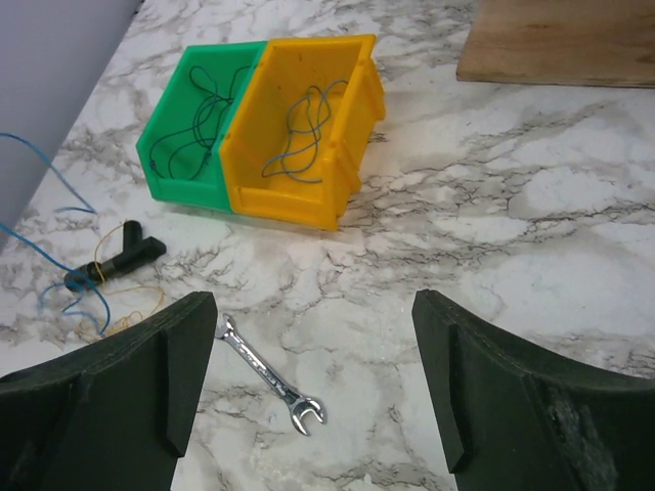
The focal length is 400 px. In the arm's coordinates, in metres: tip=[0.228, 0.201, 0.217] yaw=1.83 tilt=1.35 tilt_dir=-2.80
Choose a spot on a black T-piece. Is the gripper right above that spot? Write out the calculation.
Black T-piece: pixel (113, 261)
Spot straight below the gripper: (416, 378)
Offset right in the picture: about -0.329 m
Offset up in the picture: about 0.146 m
Picture right, in the arm's axes = (cos(yaw), sin(yaw)) = (cos(1.83), sin(1.83)) = (-0.256, 0.967)
Picture up, in the arm's axes = (-sin(yaw), cos(yaw)) = (-0.967, -0.256)
Move = offset right * picture right + offset up * picture up = -0.329 * (-0.256, 0.967) + 0.146 * (-0.967, -0.256) = (-0.057, -0.356) m
Target = tip + move = (0.228, 0.201) + (-0.057, -0.356) = (0.171, -0.155) m
Distance to move = sqrt((-0.057)^2 + (-0.356)^2) = 0.361 m
Lined up (within 0.02 m)? 0.361 >= 0.02, so no
